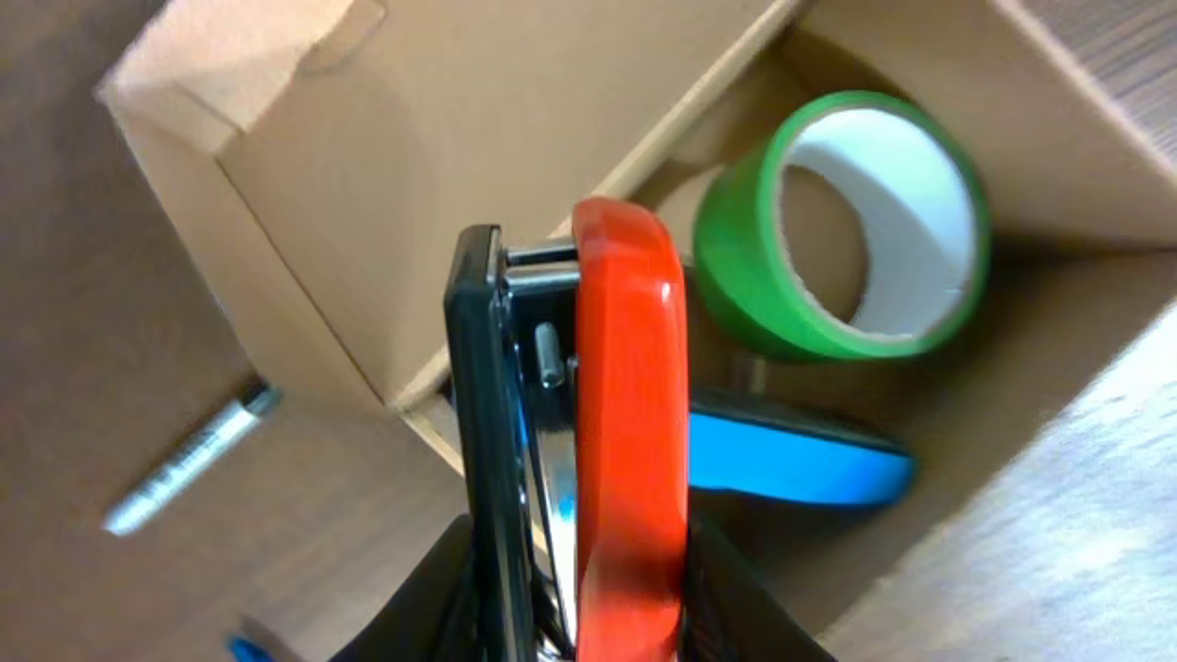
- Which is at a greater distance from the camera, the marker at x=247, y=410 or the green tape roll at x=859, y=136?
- The marker.
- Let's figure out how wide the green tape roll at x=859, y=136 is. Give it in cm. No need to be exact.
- Around 10 centimeters.
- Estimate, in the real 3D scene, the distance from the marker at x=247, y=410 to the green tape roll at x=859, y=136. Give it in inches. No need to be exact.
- Around 11 inches.
